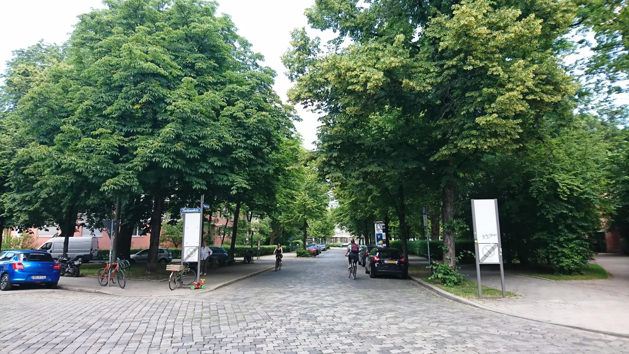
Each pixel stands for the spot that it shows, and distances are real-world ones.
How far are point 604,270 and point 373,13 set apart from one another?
16270mm

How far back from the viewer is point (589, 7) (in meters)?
15.4

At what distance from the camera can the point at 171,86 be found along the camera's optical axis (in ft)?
51.3

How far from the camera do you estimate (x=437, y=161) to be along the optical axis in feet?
49.2

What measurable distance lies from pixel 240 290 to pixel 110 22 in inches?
512

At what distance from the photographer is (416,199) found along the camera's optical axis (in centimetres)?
2358

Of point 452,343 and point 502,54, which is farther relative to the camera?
point 502,54

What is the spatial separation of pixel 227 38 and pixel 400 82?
390 inches

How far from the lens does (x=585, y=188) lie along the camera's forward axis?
609 inches

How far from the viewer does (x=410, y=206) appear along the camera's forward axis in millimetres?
28234

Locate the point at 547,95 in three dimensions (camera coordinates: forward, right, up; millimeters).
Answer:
(11508, 7197, 2508)

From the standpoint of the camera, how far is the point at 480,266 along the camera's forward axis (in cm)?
2223

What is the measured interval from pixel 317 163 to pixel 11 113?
19.1m

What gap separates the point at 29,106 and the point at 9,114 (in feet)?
31.4

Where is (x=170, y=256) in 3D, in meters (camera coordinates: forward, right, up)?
(32.84, -12.67, -6.99)

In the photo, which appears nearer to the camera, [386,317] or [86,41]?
[386,317]

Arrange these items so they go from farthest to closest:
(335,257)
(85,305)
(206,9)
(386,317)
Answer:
1. (335,257)
2. (206,9)
3. (85,305)
4. (386,317)

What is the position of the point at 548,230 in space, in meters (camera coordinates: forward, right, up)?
(16.73, 10.54, -2.41)

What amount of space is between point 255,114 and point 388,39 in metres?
6.11

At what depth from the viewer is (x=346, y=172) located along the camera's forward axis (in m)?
15.3

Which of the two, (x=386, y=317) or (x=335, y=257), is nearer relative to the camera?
(x=386, y=317)

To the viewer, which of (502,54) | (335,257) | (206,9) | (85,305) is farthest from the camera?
(335,257)

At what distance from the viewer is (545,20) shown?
42.8 feet
